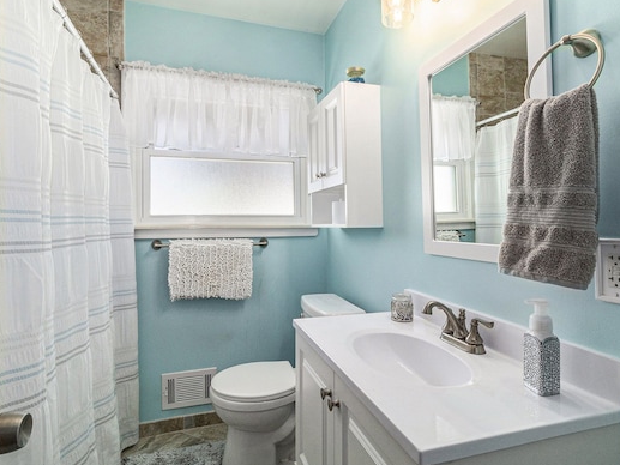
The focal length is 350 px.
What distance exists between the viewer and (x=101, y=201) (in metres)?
1.47

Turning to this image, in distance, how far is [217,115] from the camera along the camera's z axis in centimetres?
207

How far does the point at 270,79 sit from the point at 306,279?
4.22ft

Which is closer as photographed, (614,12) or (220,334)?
(614,12)

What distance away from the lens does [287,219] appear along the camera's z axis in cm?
231

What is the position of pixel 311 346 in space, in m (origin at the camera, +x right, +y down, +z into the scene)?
(0.00, 0.38, 1.17)

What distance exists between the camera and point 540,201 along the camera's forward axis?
75 centimetres

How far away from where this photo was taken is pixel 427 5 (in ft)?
4.32

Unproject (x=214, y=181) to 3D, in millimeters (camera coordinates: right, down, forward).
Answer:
(-602, -320, 2182)

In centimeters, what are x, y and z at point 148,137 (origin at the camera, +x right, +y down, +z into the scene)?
(-92, -54, 197)

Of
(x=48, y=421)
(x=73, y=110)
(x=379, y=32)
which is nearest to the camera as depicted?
(x=48, y=421)

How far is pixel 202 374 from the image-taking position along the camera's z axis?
6.81ft

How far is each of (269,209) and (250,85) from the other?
77 cm

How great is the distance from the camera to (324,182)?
1.84 meters

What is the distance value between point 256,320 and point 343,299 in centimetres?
58

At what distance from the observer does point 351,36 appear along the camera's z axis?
1.93 m

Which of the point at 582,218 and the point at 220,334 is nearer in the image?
the point at 582,218

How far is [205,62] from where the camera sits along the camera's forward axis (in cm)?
211

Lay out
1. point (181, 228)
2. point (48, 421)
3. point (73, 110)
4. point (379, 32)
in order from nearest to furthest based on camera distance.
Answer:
point (48, 421)
point (73, 110)
point (379, 32)
point (181, 228)

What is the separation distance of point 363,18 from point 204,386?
2229mm

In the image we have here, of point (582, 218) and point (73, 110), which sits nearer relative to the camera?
point (582, 218)

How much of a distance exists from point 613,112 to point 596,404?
610 millimetres

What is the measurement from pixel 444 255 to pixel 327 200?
38.9 inches
